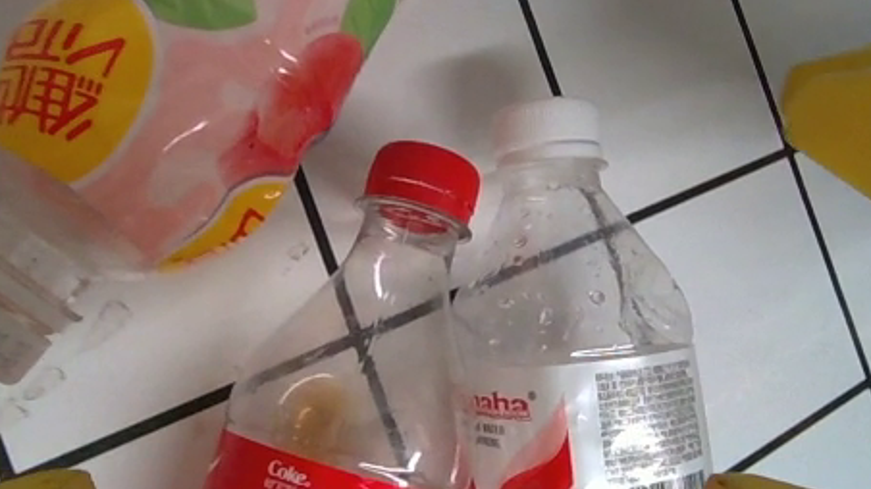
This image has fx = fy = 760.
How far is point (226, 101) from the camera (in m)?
0.157
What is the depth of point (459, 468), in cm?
18.1
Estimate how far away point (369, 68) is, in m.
0.241
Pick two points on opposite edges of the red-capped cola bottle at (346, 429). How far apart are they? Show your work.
True size ≈ 5.6 cm
Opposite edges: (229, 401), (460, 456)
Size in pixels = √((460 - 229)² + (456 - 401)²) = 237 px
